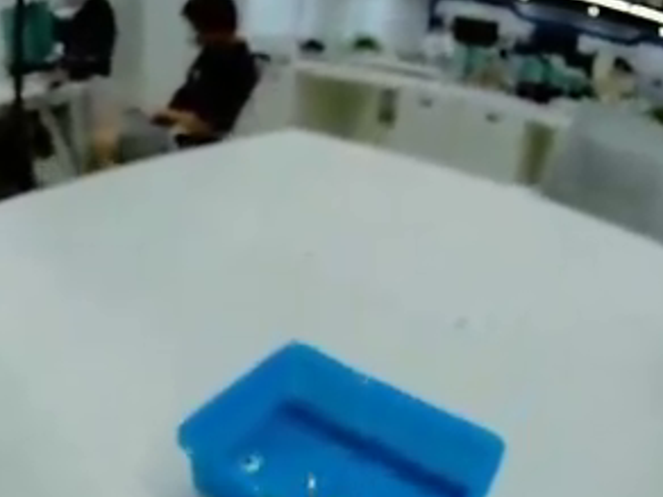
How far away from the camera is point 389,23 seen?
521.8 cm

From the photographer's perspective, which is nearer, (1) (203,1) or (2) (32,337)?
(2) (32,337)

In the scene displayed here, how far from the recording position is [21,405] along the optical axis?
1.010 ft

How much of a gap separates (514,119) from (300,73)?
144.3 cm

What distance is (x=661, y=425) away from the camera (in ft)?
1.17

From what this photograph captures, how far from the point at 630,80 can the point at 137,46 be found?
4597mm

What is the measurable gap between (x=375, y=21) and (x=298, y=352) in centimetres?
557.5

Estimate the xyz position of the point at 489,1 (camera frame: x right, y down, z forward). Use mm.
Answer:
(1727, -2671, 4521)

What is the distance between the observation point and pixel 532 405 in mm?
379

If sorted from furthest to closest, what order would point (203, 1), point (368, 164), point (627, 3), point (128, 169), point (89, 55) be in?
point (627, 3), point (89, 55), point (203, 1), point (368, 164), point (128, 169)

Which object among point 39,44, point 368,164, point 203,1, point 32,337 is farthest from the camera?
point 203,1

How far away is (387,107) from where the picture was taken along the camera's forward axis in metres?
3.51

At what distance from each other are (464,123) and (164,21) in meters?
2.42

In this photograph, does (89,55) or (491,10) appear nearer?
(89,55)

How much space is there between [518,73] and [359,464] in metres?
4.80

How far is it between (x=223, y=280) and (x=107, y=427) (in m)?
0.23

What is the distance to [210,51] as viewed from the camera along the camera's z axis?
181.9 centimetres

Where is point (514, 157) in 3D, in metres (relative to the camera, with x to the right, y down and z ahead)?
(0.912, -0.455, 2.255)

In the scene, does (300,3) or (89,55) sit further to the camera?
(300,3)

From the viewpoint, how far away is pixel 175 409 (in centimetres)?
33.6

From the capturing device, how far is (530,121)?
7.269 ft

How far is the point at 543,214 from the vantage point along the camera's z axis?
835mm

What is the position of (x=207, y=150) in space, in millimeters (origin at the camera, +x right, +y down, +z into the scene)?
(-256, -205, 969)
